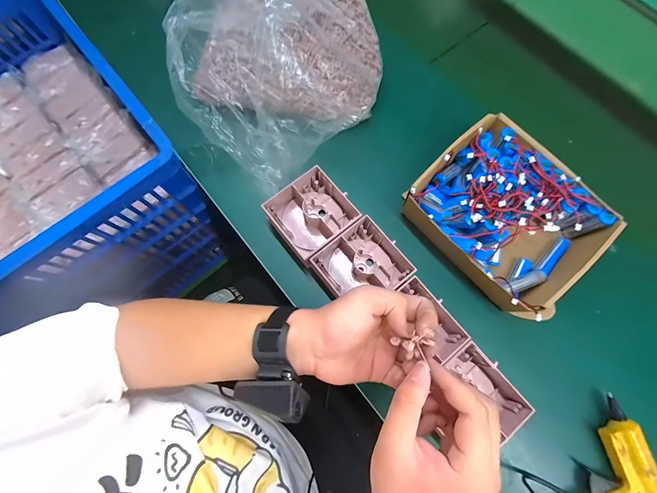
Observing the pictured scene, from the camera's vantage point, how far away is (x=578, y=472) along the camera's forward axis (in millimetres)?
364

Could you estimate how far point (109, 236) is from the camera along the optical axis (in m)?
0.472

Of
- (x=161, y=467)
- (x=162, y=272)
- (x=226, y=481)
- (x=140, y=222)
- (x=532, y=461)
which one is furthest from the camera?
(x=162, y=272)

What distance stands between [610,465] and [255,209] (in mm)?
573

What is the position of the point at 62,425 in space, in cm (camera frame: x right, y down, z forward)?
(-20.2, 13.6, 22.9)

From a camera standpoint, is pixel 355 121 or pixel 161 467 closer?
pixel 161 467

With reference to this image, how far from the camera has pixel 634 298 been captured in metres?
0.422

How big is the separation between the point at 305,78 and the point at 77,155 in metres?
0.419

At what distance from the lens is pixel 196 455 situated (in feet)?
0.937

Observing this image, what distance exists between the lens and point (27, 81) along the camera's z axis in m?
0.551

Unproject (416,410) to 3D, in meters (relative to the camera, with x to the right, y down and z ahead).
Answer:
(0.071, 0.132, 0.243)

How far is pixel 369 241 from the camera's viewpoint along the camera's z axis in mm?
441

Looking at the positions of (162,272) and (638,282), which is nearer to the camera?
(638,282)

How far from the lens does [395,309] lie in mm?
277

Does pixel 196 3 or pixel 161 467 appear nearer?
pixel 161 467

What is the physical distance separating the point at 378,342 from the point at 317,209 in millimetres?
219

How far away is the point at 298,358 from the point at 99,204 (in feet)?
1.056

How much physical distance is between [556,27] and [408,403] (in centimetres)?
94.6

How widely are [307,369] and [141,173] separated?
0.334m

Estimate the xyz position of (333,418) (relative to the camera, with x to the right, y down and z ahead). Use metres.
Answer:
(0.010, 0.334, 0.585)

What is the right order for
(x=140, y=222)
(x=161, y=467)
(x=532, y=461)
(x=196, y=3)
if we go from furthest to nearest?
(x=140, y=222) → (x=196, y=3) → (x=532, y=461) → (x=161, y=467)

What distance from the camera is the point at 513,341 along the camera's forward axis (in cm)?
41.0

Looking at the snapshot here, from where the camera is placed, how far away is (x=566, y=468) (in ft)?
1.208
